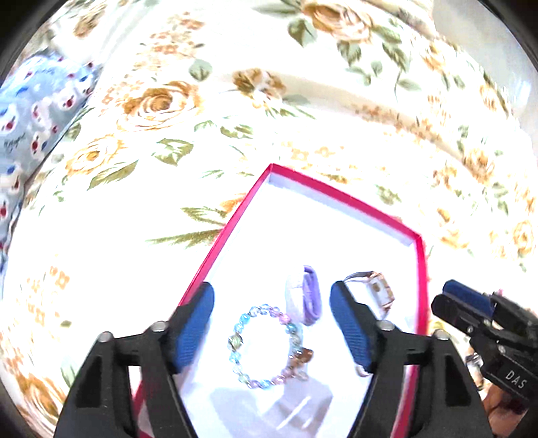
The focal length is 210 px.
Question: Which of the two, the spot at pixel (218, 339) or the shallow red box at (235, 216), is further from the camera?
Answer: The shallow red box at (235, 216)

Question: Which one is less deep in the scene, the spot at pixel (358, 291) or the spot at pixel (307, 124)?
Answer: The spot at pixel (358, 291)

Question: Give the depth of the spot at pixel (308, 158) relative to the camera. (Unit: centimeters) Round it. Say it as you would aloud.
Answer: Thirty-two centimetres

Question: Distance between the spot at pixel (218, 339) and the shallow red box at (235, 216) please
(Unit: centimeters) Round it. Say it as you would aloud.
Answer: Eleven centimetres

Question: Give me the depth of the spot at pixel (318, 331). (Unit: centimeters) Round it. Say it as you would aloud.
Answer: Seventeen centimetres

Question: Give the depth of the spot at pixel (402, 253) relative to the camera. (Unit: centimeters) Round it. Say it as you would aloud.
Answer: Twenty-four centimetres

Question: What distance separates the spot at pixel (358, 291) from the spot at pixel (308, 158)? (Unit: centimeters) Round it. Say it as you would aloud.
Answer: Twenty-two centimetres

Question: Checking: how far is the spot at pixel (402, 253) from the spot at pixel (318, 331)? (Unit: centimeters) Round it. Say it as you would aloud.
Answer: Sixteen centimetres

